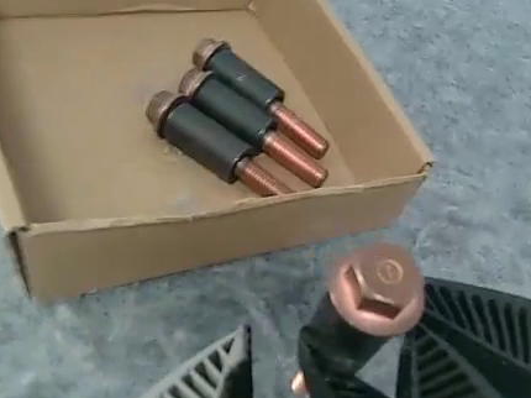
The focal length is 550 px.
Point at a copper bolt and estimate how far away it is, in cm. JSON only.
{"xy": [294, 127], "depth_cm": 27.6}
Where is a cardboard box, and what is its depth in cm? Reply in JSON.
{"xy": [135, 36], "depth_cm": 29.8}
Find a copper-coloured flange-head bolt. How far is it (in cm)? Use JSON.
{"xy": [214, 55], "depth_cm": 27.7}
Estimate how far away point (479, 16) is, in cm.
44.6
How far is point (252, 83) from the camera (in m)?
0.273
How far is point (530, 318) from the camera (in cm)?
13.7
